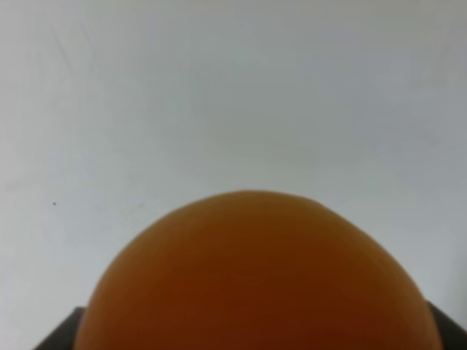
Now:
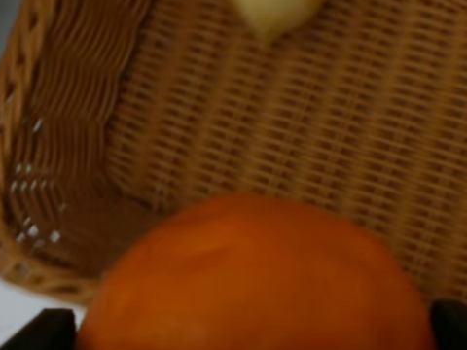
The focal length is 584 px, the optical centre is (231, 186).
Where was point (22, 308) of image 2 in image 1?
[3, 0]
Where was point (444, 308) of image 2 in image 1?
on the gripper
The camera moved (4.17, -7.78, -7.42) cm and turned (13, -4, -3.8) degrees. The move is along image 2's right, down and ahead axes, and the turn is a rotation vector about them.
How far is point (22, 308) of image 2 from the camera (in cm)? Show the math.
Match in image 1: (3, 0)
Lens distortion: small
With the camera's turn undone = (3, 0) rotated by (-13, 4, 3.8) degrees = (66, 129)
Parallax in y = 129 - 308 = -179 px
Pixels from centre = 129 - 186 = -57 px
Depth = (focal length * move down - pixels from centre * move ahead) / parallax = (584 * (-7.78) - (-57) * (-7.42)) / (-179) = (-4543.52 - 422.94) / (-179) = -4966.46 / (-179) = 27.7 cm
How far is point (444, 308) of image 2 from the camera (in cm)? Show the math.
Match in image 1: it moves with the camera, so can't triangulate
Estimated depth ~ 11.3 cm
